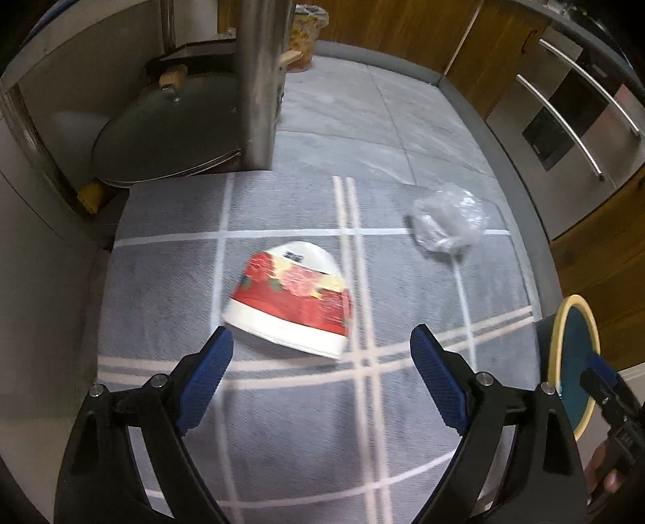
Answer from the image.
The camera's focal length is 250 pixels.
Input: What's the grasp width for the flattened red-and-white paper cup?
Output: Approximately 0.087 m
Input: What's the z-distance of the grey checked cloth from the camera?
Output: Approximately 0.163 m
